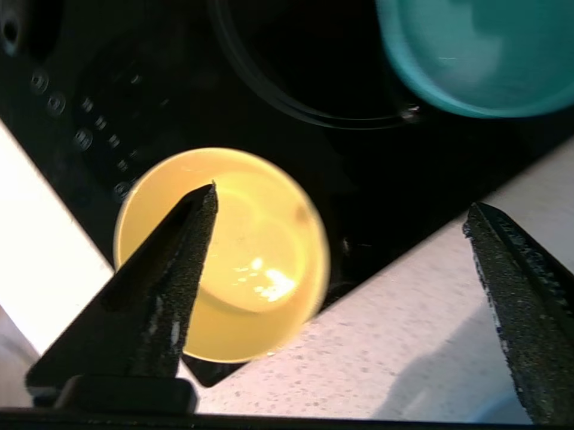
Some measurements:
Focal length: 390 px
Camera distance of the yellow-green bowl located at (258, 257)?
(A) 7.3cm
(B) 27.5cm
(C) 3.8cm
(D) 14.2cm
(B) 27.5cm
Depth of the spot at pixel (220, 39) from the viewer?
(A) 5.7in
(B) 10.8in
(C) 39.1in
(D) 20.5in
(B) 10.8in
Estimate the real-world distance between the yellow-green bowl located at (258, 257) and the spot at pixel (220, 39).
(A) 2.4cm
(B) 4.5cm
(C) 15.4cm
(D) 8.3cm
(C) 15.4cm
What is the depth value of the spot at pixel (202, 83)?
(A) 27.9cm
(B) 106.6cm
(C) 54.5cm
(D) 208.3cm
(A) 27.9cm
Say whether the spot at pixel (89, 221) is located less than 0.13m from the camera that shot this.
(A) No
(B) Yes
(A) No
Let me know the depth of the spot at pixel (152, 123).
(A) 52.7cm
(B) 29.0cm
(B) 29.0cm
